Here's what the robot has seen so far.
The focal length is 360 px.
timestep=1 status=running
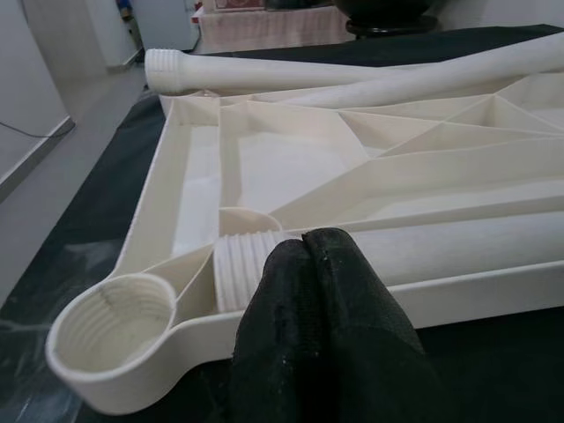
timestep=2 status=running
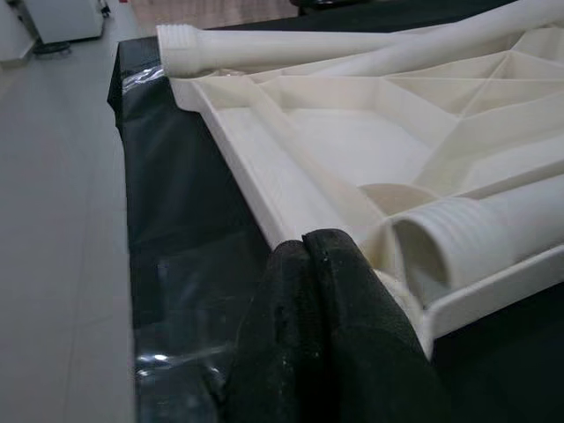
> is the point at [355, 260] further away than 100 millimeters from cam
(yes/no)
no
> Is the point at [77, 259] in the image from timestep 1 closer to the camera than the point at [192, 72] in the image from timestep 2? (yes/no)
yes
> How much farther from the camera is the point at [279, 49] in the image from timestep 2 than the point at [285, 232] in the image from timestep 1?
203 millimeters
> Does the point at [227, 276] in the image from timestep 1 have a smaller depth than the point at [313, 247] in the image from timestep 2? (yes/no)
no
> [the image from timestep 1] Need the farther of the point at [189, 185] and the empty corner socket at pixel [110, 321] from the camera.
the point at [189, 185]
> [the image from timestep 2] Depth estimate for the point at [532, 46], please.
357 millimeters
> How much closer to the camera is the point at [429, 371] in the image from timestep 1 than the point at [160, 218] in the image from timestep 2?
194 millimeters
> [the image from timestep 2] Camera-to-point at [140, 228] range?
253 millimeters
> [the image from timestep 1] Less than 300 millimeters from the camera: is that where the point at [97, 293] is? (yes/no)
yes
